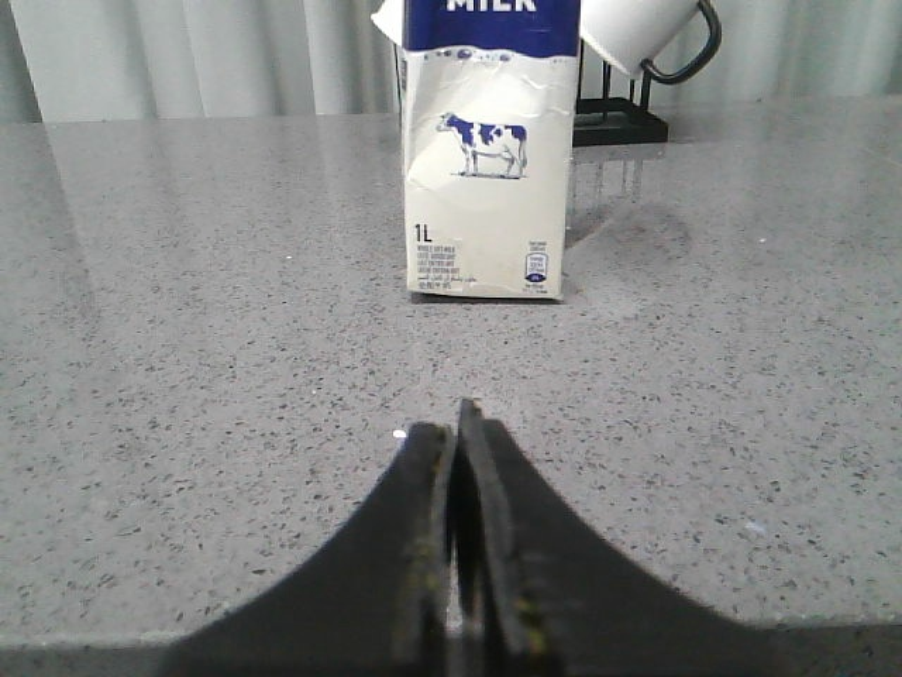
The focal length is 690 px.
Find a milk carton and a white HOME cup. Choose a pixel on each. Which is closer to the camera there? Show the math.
Milk carton: at (493, 64), depth: about 28.0 cm
White HOME cup: at (627, 31), depth: about 52.9 cm
Comparison: 28.0 < 52.9
Answer: milk carton
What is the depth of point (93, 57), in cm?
71.9
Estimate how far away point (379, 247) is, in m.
0.40
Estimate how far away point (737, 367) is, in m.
0.27
